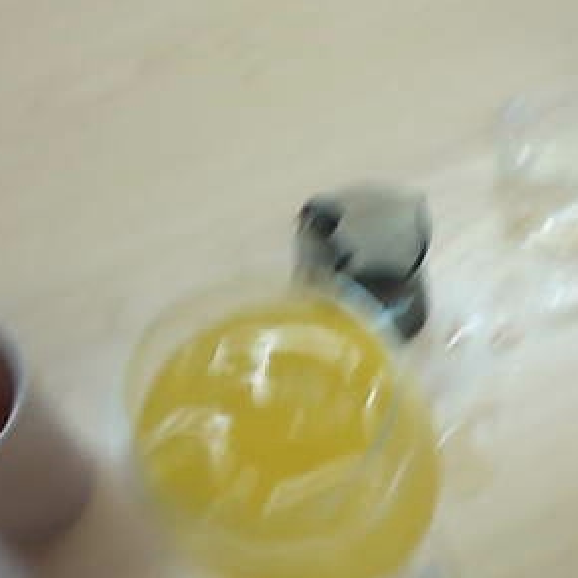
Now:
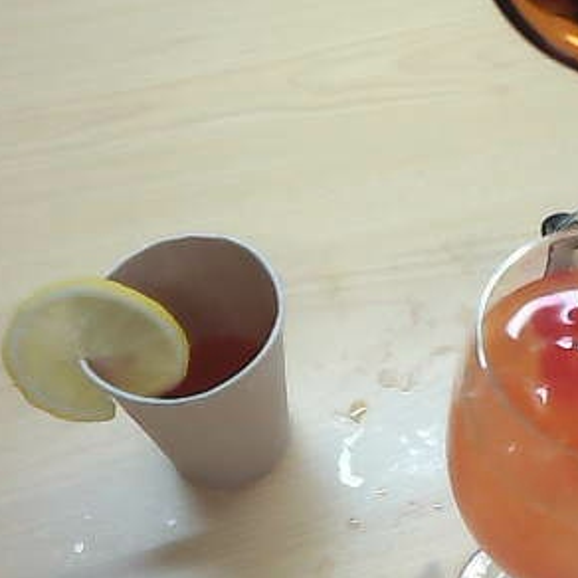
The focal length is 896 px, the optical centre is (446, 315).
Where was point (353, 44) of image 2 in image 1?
[94, 50]
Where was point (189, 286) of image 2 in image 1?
out of view
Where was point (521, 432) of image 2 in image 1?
[183, 498]
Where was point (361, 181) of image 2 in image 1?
[125, 196]
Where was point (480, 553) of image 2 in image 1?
hidden
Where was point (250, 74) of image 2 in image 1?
out of view
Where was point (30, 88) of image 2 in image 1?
out of view
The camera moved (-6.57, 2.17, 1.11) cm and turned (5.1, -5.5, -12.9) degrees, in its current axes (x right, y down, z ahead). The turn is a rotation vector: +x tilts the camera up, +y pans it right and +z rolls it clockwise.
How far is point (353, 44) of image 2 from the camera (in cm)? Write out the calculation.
Match in image 1: (94, 50)
Lens distortion: small
Without the rotation = (94, 50) rotated by (-5.1, 5.5, 12.9) degrees = (252, 82)
Shift in x = 252 - 353 = -101 px
Pixels from centre = 252 - 446 = -194 px
Depth = (focal length * move right - pixels from centre * move ahead) / shift = (896 * (-6.57) - (-194) * 1.11) / (-101) = (-5886.72 - (-215.34)) / (-101) = -5671.38 / (-101) = 56.2 cm
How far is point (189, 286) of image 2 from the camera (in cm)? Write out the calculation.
Match in image 1: out of view, so can't triangulate
Estimated depth ≈ 36.3 cm
